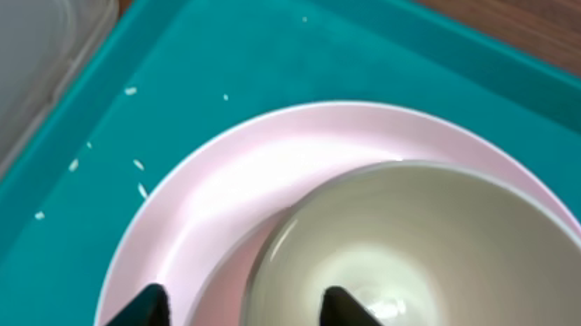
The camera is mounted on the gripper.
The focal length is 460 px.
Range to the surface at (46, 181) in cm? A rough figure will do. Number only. 20
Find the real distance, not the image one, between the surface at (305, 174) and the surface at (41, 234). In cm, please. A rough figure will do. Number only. 12
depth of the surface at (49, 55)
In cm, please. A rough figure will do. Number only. 20
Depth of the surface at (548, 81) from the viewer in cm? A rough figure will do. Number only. 19
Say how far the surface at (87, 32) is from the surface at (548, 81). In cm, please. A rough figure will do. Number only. 21
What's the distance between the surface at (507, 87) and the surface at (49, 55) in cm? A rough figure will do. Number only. 20
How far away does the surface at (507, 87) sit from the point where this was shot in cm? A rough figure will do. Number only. 20
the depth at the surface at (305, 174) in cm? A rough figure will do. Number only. 19
